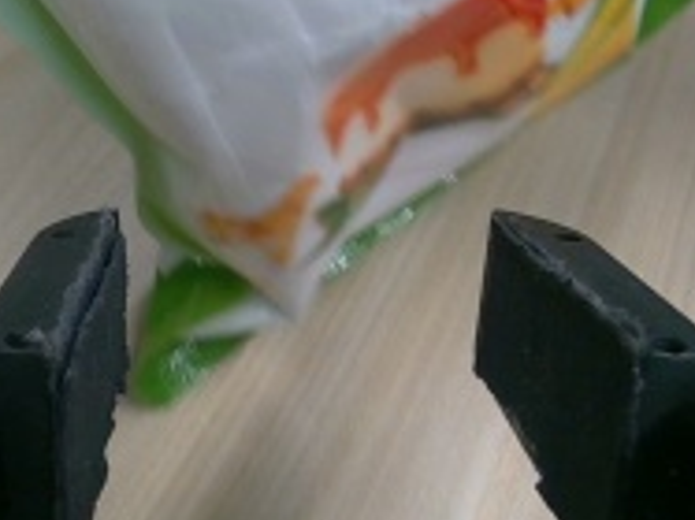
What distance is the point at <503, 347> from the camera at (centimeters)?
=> 9.9
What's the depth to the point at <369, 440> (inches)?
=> 6.1
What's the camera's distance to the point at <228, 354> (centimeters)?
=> 15.7
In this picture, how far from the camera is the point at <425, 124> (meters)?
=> 0.120
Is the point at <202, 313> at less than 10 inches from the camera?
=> yes
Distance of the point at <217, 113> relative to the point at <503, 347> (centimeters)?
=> 4.7
